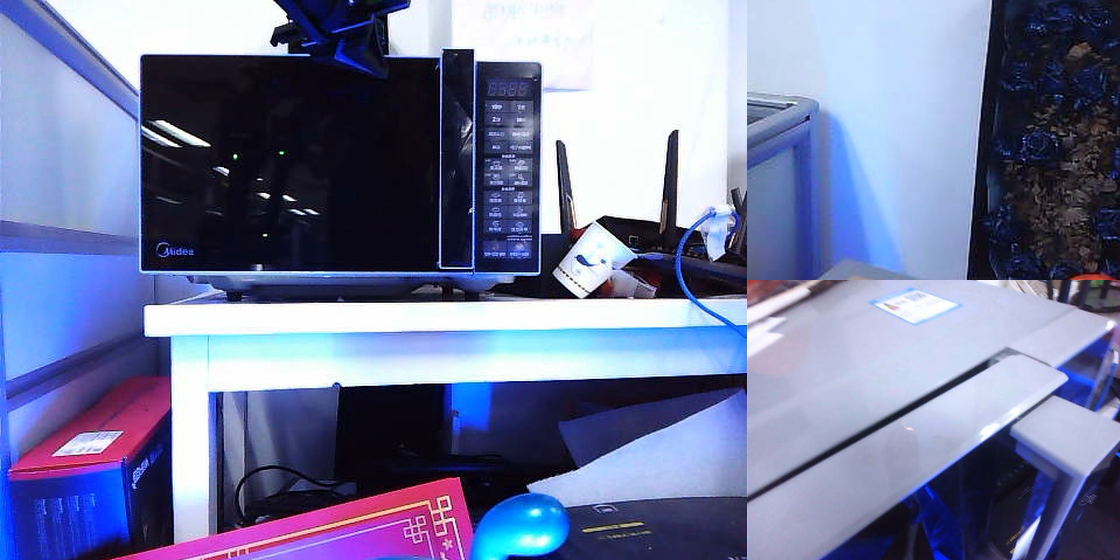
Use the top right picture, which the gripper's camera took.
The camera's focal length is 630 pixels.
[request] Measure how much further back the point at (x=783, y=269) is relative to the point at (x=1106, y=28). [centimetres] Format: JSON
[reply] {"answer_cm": 19.8}
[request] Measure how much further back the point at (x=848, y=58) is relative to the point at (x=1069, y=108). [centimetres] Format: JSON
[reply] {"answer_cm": 18.2}
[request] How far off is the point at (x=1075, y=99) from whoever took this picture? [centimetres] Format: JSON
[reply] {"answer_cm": 77.0}
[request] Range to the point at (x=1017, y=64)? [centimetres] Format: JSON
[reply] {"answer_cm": 78.2}
